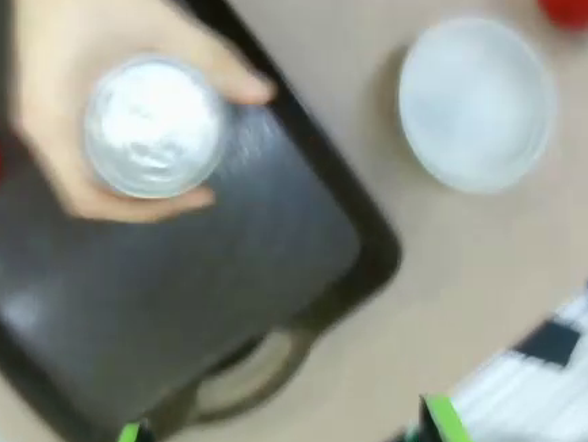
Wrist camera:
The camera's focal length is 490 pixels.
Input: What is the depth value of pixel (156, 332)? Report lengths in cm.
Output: roughly 33.0 cm
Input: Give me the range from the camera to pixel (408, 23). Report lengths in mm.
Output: roughly 335 mm
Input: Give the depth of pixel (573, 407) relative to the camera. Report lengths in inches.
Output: roughly 25.4 in
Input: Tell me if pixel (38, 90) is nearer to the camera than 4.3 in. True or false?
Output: false
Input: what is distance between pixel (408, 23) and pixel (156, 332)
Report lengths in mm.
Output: roughly 287 mm
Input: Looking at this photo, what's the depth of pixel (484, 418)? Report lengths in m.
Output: roughly 0.600 m
